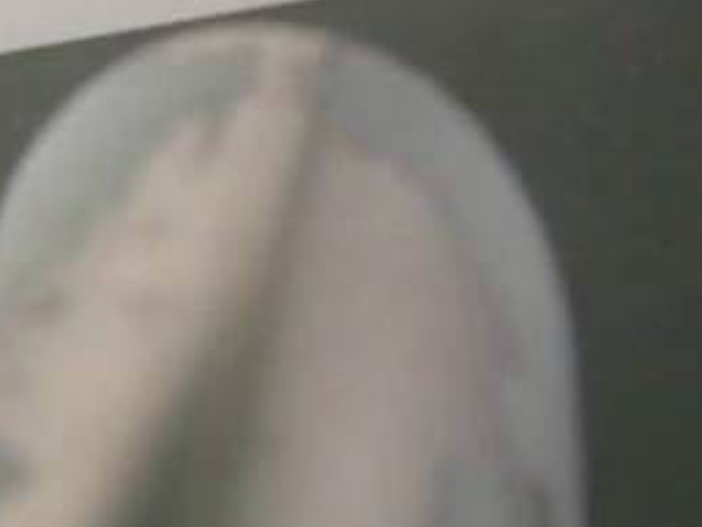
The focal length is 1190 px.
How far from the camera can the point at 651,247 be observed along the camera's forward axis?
1.589 feet

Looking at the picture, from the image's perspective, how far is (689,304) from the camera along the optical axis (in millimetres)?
463

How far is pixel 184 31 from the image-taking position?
61.8 cm

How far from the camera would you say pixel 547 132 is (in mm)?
536

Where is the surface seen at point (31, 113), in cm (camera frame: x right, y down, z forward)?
(-15.2, -7.1, 54.9)

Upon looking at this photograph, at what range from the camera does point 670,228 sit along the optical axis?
0.493 m

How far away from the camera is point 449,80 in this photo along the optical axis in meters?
0.565

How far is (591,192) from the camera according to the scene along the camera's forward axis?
0.507 meters

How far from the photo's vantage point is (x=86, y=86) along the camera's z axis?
1.843ft

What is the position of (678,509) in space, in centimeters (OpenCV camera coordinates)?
(10.5, 8.0, 39.7)

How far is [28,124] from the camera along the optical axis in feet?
1.779
